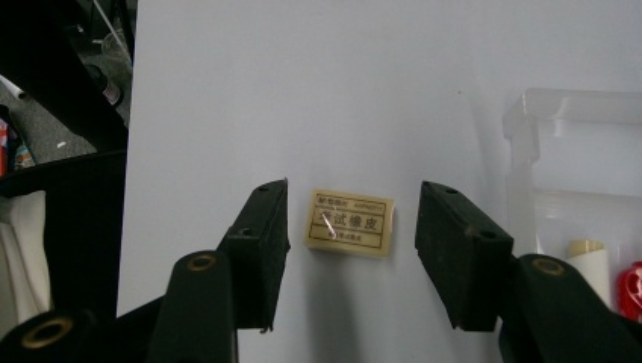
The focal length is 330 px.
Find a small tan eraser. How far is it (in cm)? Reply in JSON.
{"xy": [349, 223], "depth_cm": 12.6}
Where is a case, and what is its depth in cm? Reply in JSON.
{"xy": [568, 114], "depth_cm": 14.5}
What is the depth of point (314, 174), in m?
0.147
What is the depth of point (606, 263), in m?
0.114
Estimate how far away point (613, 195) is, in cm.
13.3
